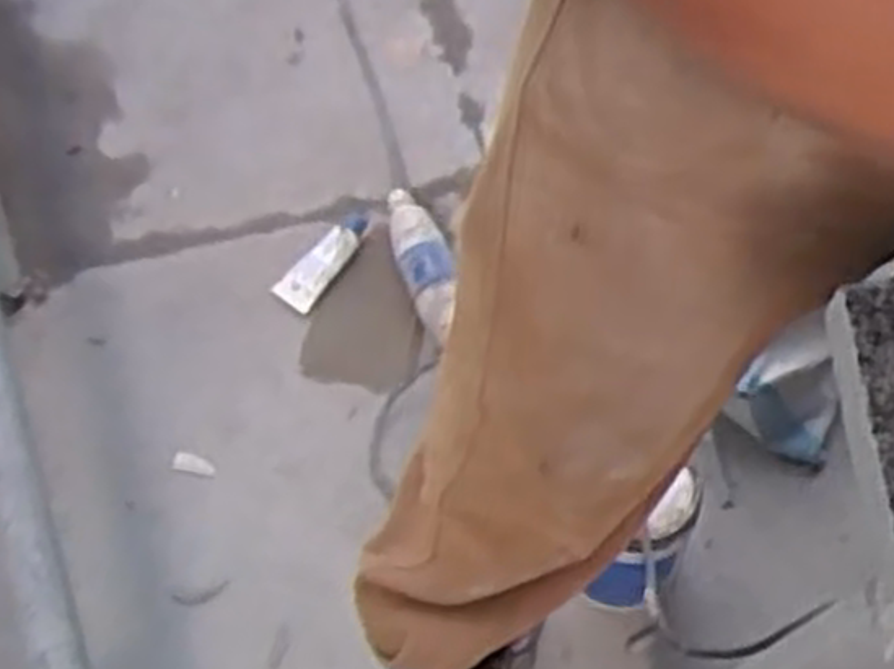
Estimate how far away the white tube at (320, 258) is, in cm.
126.7
